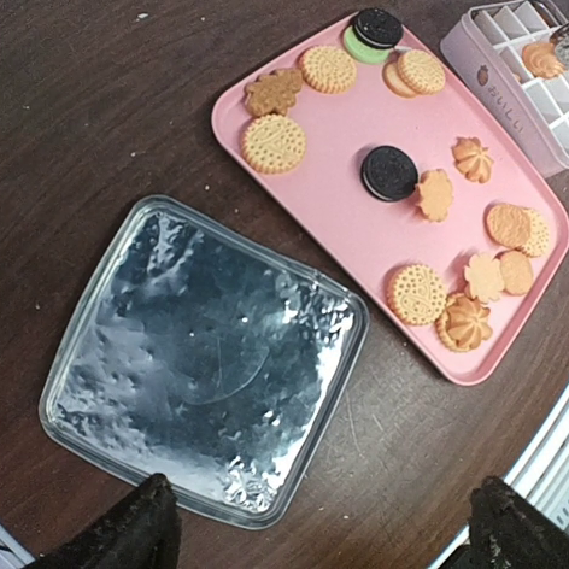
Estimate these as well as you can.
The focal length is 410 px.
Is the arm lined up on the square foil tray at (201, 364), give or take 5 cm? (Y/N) N
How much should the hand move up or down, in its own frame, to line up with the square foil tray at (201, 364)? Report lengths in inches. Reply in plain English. The up/down offset of the square foil tray at (201, 364) from the tool axis, in the gripper frame, is 2.6 in down.
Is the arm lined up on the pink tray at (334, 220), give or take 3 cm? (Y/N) Y
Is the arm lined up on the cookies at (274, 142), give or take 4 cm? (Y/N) N
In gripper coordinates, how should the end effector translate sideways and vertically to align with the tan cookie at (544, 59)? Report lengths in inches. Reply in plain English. Aligning the claw with the tan cookie at (544, 59) in gripper coordinates takes 8.1 in right and 6.4 in up.
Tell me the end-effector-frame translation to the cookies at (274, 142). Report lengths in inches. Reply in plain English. The hand-frame displacement from the fingertips to the cookies at (274, 142) is 1.5 in left, 2.8 in up and 9.4 in forward.
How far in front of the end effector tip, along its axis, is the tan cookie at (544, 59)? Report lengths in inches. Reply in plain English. The along-axis distance from the fingertips to the tan cookie at (544, 59) works out to 11.8 in.
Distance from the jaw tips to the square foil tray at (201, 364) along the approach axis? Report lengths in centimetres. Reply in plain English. The gripper's remaining advance to be level with the square foil tray at (201, 364) is 15.5 cm.
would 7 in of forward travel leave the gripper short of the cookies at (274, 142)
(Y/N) Y
